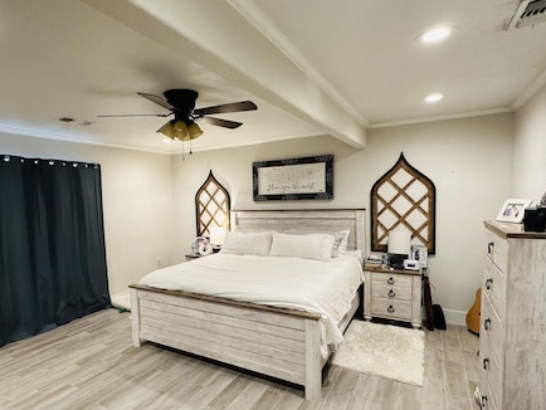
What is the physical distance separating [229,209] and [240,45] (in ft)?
12.6

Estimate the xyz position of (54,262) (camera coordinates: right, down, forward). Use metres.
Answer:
(-2.76, 0.72, 3.77)

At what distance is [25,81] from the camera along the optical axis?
2.13 m

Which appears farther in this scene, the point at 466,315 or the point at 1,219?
the point at 466,315

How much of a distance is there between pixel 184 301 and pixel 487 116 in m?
3.73

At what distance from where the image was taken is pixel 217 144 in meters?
5.17

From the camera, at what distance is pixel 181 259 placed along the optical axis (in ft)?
19.2

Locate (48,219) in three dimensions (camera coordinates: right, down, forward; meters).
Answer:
(-2.80, 0.18, 3.73)

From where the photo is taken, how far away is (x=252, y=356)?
2739 millimetres

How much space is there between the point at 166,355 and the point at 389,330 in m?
2.43

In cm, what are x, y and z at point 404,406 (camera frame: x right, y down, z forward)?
(93, 147, 248)

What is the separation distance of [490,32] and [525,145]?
1.80 meters

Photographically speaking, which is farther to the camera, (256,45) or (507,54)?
(507,54)

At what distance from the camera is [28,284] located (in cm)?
343

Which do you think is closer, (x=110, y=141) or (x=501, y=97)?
(x=501, y=97)

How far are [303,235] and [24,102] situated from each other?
3.29 metres

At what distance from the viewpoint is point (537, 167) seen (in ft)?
9.75

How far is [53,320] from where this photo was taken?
144 inches

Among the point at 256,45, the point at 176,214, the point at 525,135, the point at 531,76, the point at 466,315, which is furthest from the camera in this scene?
the point at 176,214

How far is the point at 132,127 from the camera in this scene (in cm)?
372

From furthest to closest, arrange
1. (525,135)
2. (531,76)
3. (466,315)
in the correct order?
(466,315) → (525,135) → (531,76)

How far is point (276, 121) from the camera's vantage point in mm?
3934

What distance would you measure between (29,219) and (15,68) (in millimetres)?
2286
